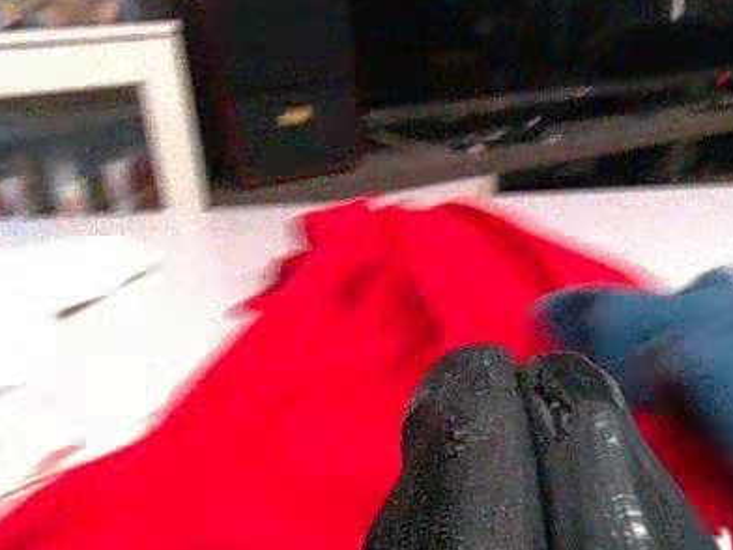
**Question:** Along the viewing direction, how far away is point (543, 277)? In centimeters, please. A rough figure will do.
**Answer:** Roughly 43 cm from the viewpoint.

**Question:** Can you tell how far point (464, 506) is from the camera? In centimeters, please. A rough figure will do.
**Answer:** The depth is 6 cm.

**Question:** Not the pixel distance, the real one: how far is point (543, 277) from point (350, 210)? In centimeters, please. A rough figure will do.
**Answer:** Roughly 16 cm.

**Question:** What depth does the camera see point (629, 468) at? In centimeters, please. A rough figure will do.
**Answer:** Looks like 6 cm.

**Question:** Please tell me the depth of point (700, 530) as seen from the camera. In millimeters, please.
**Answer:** Roughly 61 mm from the viewpoint.

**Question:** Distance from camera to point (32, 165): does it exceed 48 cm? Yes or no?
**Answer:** yes

